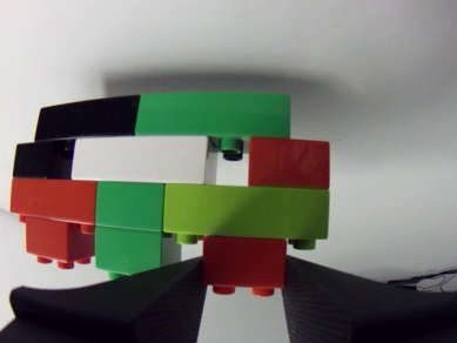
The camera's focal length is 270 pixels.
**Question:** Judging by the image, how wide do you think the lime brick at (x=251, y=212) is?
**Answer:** 0.018 m.

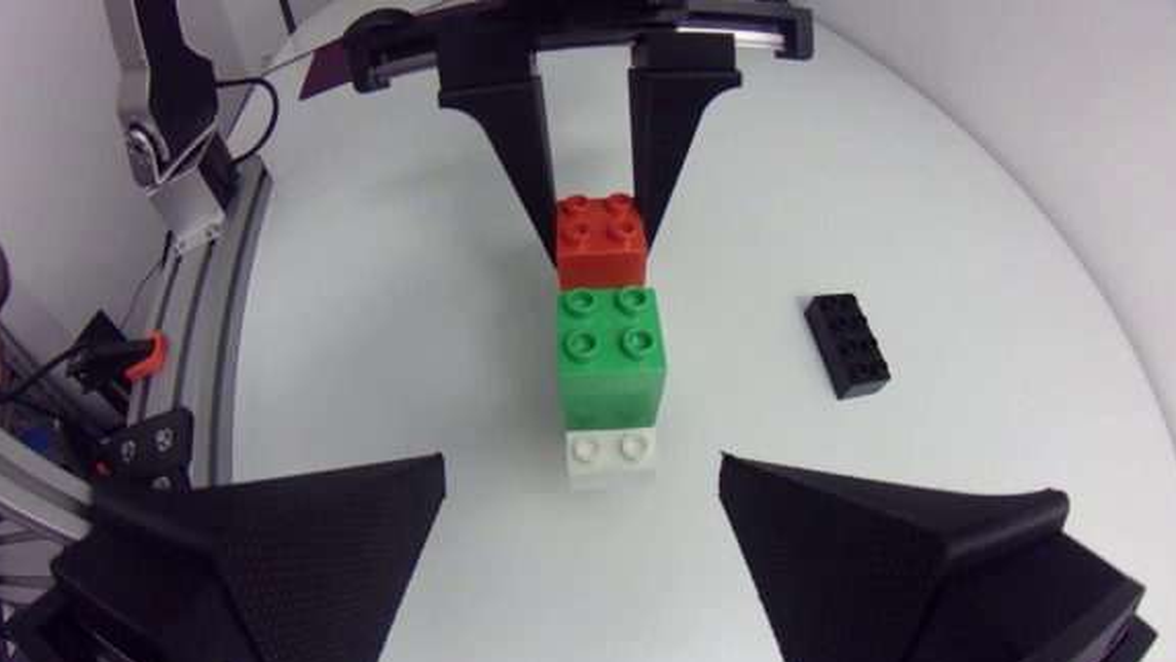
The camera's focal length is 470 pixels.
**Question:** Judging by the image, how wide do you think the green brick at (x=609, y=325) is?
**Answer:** 0.030 m.

